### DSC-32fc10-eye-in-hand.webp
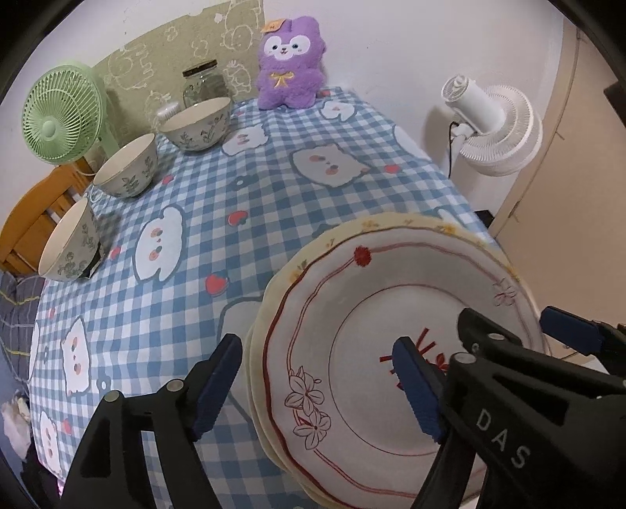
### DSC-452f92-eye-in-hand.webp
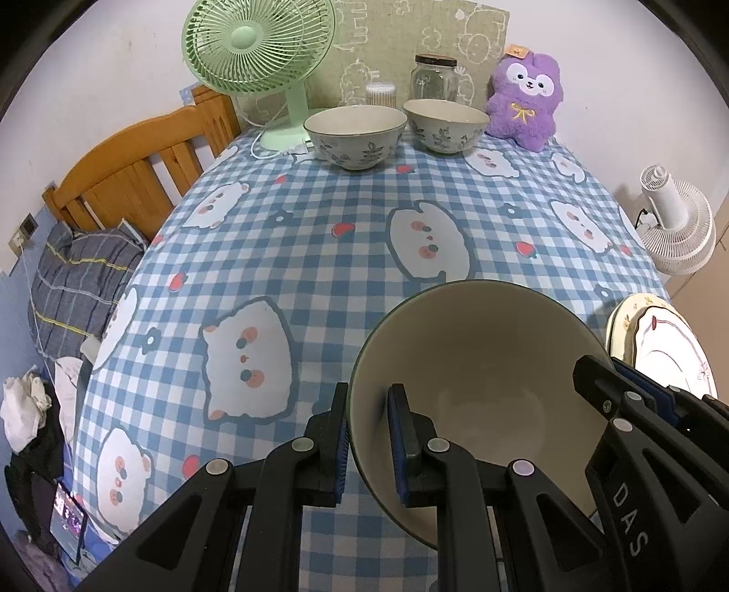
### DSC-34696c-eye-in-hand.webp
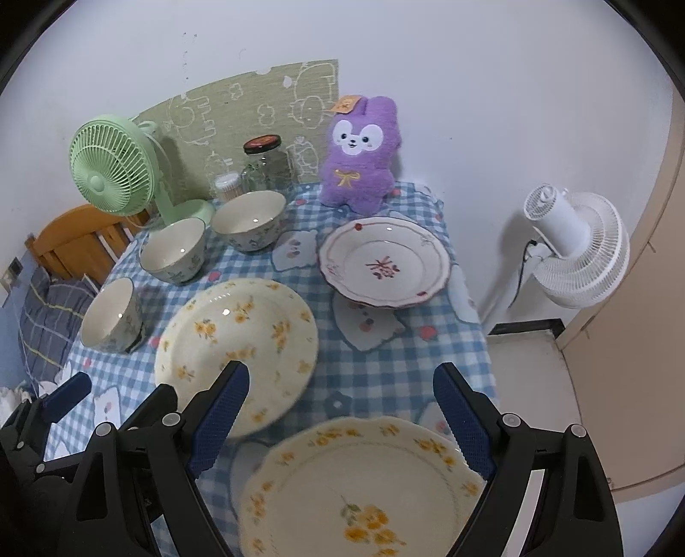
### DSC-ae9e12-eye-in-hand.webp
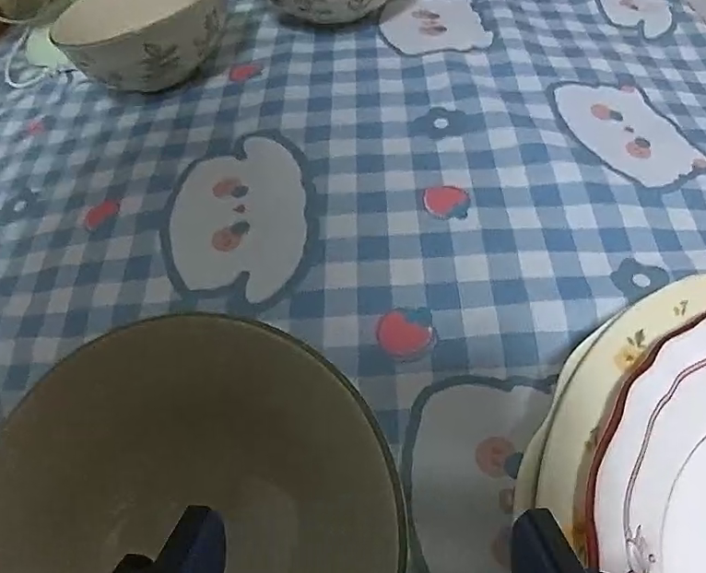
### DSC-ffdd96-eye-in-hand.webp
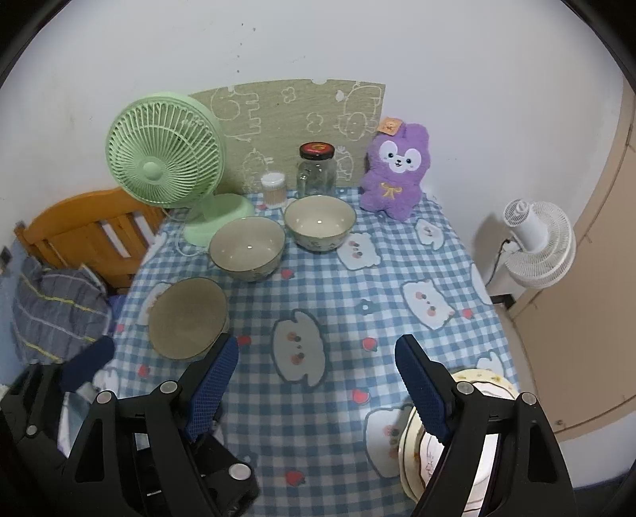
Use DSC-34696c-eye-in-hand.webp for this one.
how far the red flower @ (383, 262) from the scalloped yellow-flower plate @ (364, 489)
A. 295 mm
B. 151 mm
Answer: A. 295 mm
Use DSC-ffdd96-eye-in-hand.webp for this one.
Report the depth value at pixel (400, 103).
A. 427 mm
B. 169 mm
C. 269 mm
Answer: A. 427 mm
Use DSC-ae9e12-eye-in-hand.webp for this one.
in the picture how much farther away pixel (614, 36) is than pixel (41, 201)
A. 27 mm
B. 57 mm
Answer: B. 57 mm
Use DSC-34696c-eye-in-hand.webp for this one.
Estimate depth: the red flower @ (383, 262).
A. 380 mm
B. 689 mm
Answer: A. 380 mm
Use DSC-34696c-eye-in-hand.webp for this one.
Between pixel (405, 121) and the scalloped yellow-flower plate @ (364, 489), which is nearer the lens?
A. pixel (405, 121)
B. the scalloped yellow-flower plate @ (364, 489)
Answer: B. the scalloped yellow-flower plate @ (364, 489)
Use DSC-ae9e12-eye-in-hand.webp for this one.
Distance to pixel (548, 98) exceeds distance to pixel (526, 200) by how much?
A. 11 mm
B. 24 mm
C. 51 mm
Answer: C. 51 mm
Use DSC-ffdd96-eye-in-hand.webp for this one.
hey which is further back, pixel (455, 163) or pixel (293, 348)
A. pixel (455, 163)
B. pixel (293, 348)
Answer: A. pixel (455, 163)
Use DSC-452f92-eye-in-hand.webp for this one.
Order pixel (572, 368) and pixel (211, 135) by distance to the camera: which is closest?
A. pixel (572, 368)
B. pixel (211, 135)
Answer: A. pixel (572, 368)
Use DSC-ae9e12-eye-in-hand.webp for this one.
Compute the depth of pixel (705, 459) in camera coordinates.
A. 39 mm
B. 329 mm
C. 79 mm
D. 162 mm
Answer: D. 162 mm
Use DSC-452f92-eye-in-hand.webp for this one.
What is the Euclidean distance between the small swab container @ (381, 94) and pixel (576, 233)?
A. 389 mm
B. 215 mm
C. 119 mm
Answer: A. 389 mm
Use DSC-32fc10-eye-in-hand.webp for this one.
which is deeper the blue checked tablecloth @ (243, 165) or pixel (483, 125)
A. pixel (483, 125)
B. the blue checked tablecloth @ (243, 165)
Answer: A. pixel (483, 125)
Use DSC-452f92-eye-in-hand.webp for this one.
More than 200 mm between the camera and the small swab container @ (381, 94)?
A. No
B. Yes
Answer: B. Yes
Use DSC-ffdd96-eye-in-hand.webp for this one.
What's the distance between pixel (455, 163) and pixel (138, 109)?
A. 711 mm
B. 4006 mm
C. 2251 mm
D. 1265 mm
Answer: A. 711 mm
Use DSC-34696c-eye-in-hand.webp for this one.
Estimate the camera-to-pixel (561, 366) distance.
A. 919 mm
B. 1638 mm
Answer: A. 919 mm
